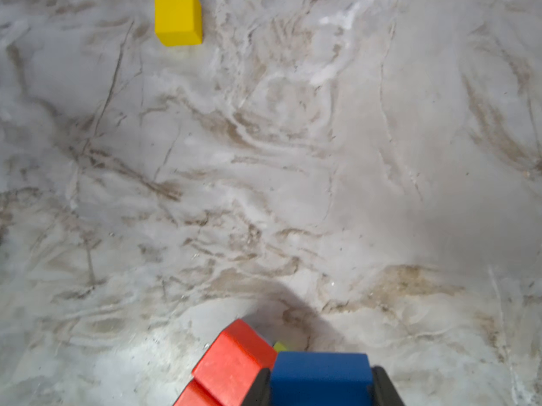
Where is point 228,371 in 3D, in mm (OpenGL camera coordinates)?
(-22, -86, -162)

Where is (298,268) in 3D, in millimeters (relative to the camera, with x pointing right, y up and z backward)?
(21, -44, -205)

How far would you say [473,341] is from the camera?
6.84 inches

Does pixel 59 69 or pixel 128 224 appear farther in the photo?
pixel 59 69

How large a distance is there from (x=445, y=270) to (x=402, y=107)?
0.116 metres

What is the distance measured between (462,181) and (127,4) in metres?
0.289

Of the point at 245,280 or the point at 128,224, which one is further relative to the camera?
the point at 128,224

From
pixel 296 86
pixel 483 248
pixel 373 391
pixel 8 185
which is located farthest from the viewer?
pixel 8 185

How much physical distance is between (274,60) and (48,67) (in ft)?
0.579

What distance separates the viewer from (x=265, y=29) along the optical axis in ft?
0.770

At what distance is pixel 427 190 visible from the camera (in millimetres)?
193

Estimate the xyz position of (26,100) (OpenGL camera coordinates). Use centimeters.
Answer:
(-18.4, 7.4, -26.6)

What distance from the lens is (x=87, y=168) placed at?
24.8cm

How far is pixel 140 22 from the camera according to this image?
25.6 cm

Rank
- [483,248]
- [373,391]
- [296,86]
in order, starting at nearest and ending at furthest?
1. [373,391]
2. [483,248]
3. [296,86]

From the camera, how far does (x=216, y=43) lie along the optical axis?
24.1cm

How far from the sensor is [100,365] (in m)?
0.225

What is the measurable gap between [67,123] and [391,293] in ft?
0.888

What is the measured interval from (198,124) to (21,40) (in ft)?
0.521

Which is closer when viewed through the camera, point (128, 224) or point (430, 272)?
point (430, 272)

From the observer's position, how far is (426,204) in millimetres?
192

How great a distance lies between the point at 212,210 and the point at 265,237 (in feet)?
0.141

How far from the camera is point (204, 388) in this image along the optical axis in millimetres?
166
